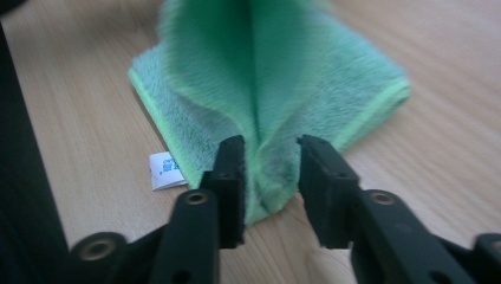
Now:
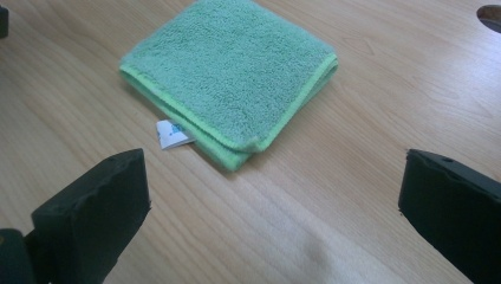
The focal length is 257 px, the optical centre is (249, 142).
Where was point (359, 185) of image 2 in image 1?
out of view
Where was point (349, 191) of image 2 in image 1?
out of view
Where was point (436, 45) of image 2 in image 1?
out of view
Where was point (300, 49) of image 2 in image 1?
moved
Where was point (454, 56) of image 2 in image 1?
out of view
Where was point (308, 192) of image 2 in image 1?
out of view
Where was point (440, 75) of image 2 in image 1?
out of view
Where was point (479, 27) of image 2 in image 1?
out of view
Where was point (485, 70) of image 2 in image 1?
out of view
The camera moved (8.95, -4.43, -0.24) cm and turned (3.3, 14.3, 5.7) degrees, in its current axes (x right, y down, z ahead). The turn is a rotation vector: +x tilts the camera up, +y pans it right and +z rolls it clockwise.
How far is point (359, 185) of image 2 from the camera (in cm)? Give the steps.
In image 1: out of view, so can't triangulate
Estimated depth ≈ 16.5 cm
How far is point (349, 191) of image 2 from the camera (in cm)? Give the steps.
In image 1: out of view, so can't triangulate
Estimated depth ≈ 16.3 cm
